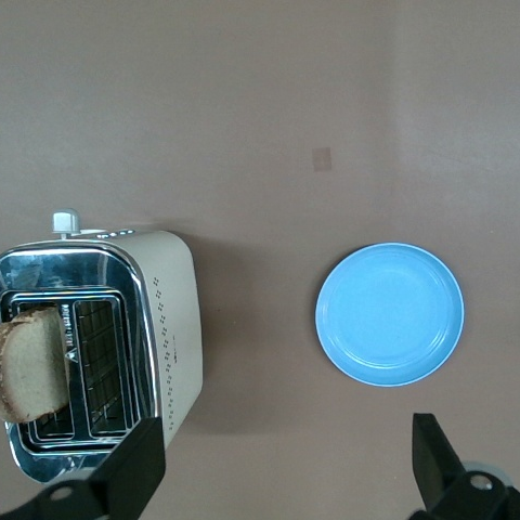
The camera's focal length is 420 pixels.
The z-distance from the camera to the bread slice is 37.1 cm.
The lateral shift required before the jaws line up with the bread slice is 25.4 cm to the left.
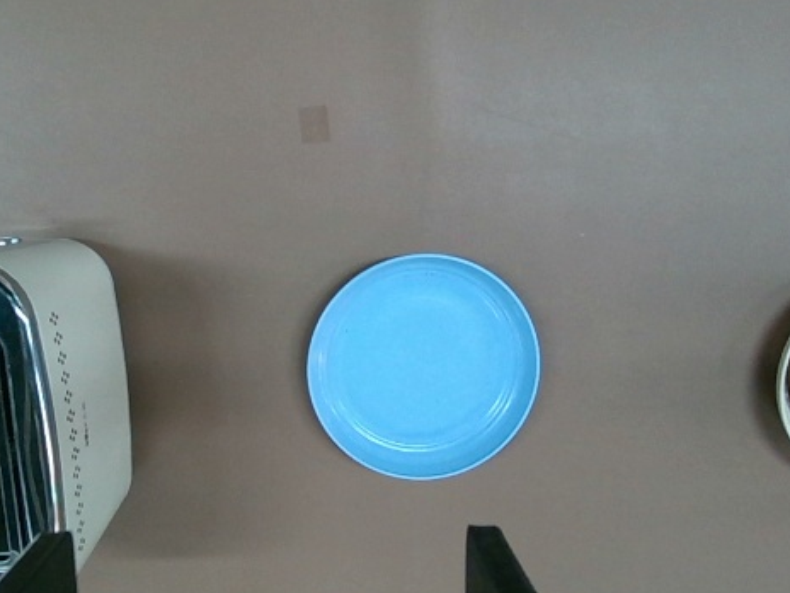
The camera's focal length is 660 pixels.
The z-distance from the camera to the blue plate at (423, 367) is 57.6 cm.
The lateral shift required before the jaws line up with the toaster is 15.3 cm to the left.
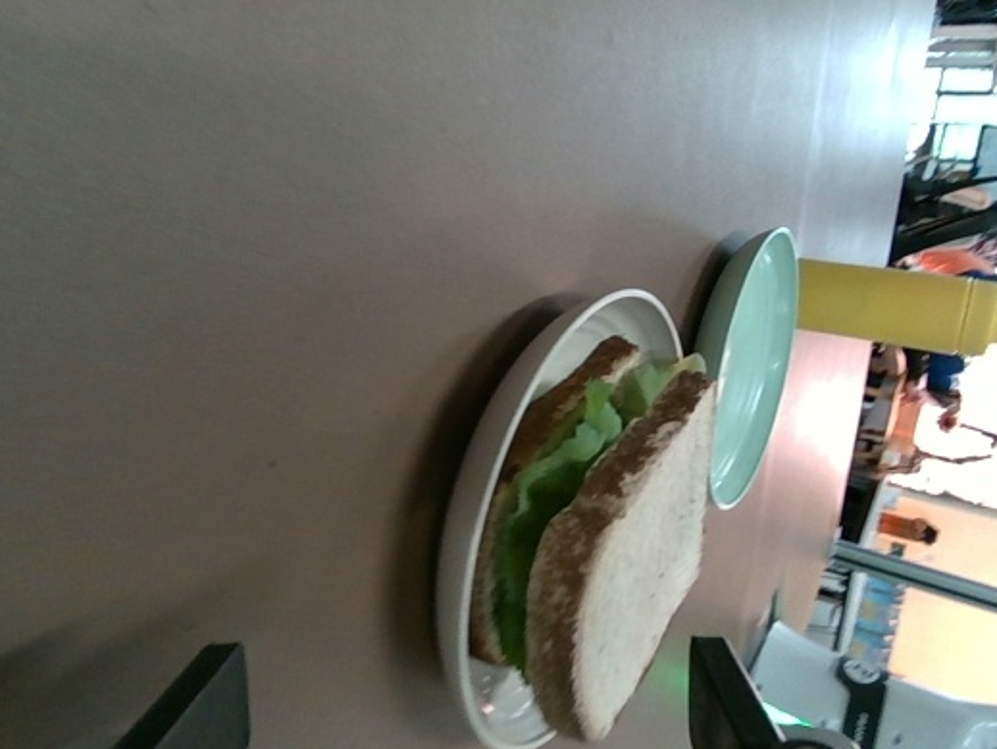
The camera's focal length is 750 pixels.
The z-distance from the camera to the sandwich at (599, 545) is 23.2 cm.
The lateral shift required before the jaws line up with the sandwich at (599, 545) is 3.5 cm to the right.
